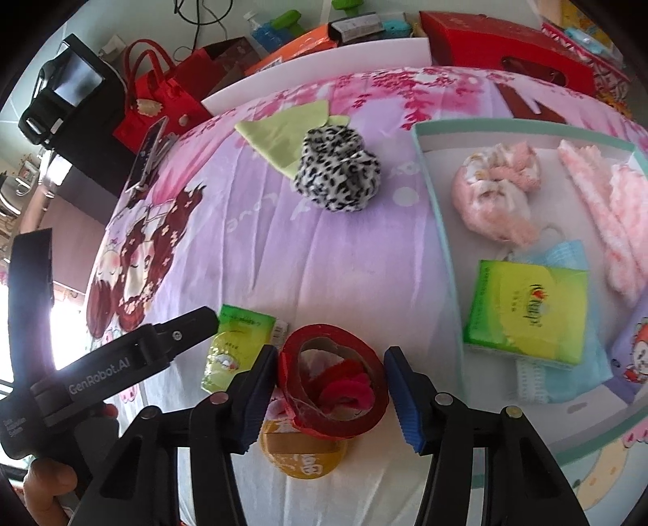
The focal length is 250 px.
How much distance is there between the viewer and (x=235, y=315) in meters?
0.15

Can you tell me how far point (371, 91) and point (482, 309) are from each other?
0.27m

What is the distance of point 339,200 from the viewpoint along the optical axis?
0.468 feet

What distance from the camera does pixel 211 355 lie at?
15.2 centimetres

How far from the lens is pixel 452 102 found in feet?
0.60

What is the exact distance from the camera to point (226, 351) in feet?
0.48

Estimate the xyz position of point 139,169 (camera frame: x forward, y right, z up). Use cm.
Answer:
(33.4, -35.8, 22.1)

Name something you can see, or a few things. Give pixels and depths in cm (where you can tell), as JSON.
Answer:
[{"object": "spotted scrunchie", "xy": [338, 173], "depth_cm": 13.6}, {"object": "green tissue pack", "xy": [235, 347], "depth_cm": 14.4}, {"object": "light green cloth", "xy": [283, 135], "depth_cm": 23.7}, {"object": "yellow round lid", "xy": [301, 455], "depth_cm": 11.6}, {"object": "blue face mask", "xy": [567, 259]}, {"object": "pink scrunchie", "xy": [496, 187], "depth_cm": 11.2}]

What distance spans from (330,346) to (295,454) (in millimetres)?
70

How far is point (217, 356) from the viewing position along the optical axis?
0.15 meters

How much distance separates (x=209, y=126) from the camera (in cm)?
33.3

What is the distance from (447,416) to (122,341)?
0.12 meters

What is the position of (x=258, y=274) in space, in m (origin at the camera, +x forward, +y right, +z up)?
(0.184, -0.053, 0.008)

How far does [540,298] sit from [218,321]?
18.0cm

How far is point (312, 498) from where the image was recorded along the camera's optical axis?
11.7cm

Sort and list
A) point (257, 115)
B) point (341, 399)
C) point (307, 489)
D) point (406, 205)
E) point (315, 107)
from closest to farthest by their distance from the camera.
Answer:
point (341, 399) → point (307, 489) → point (406, 205) → point (315, 107) → point (257, 115)

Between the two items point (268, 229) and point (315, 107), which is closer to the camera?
point (268, 229)

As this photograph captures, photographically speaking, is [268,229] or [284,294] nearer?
[284,294]
